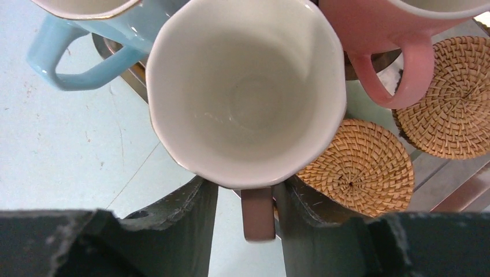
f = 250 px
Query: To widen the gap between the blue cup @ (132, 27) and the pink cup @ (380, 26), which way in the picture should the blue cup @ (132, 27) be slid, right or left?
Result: left
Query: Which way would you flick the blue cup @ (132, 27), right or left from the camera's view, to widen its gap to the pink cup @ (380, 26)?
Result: left
